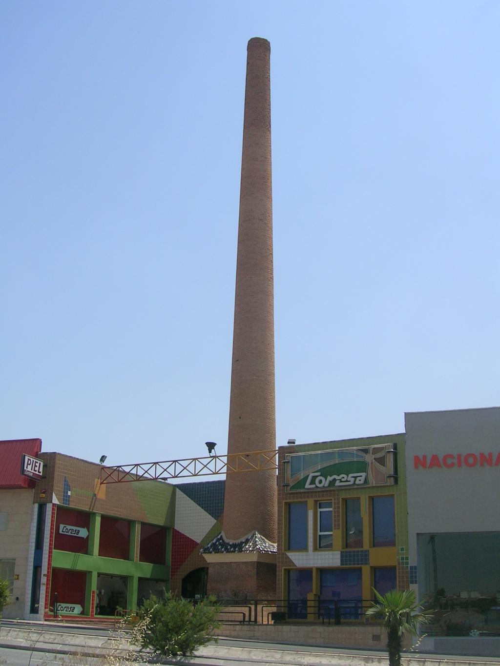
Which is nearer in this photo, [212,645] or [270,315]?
[212,645]

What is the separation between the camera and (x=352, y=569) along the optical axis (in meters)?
35.8

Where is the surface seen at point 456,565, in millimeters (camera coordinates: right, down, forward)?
(8356, 9414, 33625)

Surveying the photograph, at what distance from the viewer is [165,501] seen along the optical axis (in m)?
49.2

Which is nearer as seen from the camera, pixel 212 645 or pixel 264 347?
pixel 212 645

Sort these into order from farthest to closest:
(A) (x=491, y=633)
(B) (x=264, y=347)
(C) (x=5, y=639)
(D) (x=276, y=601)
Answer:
(B) (x=264, y=347) → (D) (x=276, y=601) → (A) (x=491, y=633) → (C) (x=5, y=639)

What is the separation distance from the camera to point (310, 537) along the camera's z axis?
37.0 meters

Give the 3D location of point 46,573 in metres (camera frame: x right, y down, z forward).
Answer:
(-9.41, 11.11, 38.31)

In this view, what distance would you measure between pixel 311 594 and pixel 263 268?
17.7 metres

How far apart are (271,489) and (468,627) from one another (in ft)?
44.6

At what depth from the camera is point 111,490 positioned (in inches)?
1738

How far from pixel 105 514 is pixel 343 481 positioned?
1386cm

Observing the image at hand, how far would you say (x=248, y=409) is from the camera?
141 ft

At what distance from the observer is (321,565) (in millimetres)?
36312

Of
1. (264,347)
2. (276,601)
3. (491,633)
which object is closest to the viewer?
(491,633)

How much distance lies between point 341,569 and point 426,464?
6443 mm

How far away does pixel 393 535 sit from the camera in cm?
3500

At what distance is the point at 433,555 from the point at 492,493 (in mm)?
3950

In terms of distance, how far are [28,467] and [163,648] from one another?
20.8 m

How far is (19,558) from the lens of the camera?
38969 millimetres

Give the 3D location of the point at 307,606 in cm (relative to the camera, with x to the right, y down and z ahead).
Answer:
(250, 1191, 3616)

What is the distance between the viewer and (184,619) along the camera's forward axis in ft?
65.8

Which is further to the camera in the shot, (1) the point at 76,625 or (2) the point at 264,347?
(2) the point at 264,347
